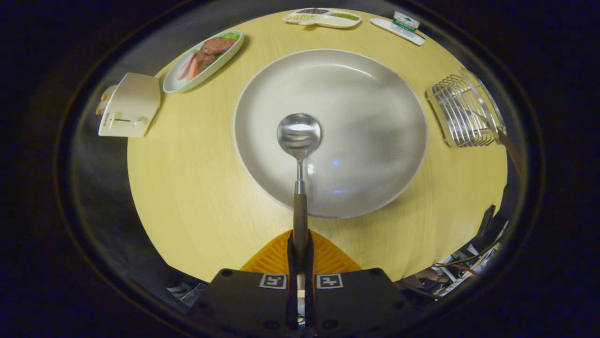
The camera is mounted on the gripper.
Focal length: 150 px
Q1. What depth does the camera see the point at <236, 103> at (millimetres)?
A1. 137mm.

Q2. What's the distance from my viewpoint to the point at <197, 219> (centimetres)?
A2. 19cm.

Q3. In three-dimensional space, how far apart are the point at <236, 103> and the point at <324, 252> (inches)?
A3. 7in.

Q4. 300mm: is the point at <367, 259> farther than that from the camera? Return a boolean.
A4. False

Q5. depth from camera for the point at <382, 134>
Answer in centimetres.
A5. 14cm.

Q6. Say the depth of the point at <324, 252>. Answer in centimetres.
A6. 10cm.

